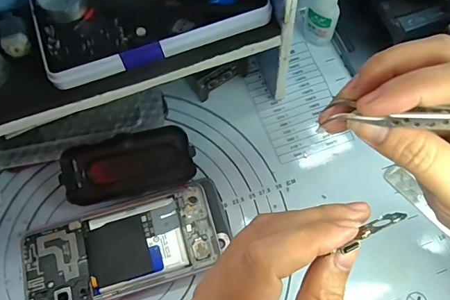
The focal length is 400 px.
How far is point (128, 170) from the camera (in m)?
0.342
